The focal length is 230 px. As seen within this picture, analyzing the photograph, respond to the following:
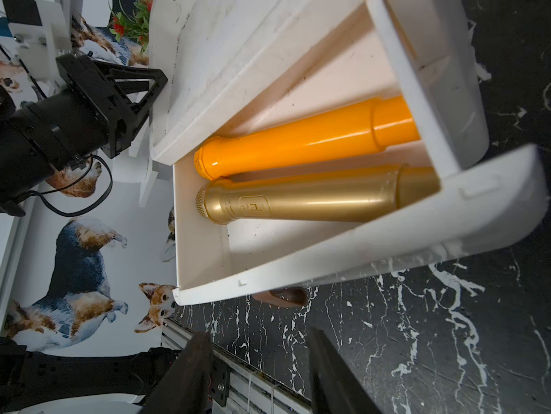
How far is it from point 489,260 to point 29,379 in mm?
569

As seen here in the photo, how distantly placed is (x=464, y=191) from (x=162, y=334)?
0.901 m

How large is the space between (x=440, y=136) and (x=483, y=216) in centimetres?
2.6

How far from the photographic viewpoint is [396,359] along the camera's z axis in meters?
0.271

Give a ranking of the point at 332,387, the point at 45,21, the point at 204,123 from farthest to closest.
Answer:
1. the point at 45,21
2. the point at 204,123
3. the point at 332,387

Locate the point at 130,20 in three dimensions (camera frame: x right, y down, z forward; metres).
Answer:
(-0.268, -0.320, 0.410)

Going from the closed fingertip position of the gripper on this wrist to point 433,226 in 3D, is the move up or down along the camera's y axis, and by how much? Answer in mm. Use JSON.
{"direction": "up", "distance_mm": 46}

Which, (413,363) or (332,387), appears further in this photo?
(413,363)

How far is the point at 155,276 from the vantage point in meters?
0.755

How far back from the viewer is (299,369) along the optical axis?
0.072 m

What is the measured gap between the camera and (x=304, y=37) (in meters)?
0.121

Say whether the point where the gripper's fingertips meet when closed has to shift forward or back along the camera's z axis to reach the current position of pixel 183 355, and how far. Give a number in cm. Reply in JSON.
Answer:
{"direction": "back", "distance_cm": 2.1}

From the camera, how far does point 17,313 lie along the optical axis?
0.533 meters

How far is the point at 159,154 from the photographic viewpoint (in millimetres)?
244

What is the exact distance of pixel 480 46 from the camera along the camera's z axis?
0.889 ft

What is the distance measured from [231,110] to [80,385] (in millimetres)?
453

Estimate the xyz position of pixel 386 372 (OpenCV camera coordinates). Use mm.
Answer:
(127, 179, 276)

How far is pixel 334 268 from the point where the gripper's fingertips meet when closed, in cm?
4.0

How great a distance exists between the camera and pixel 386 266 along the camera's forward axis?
0.323 ft

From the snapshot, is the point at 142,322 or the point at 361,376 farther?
the point at 142,322

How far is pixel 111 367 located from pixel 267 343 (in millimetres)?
272

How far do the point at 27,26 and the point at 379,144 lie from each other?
0.335 m

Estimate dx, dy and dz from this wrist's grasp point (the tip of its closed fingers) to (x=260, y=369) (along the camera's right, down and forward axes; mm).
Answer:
(-28, 222, 322)

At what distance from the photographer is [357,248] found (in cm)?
9.8

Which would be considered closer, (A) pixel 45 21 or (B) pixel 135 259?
(A) pixel 45 21

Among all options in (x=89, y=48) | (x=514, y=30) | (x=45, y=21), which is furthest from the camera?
(x=89, y=48)

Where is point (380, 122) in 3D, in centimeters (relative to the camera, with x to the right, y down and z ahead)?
(6.0, -4.5, 13.9)
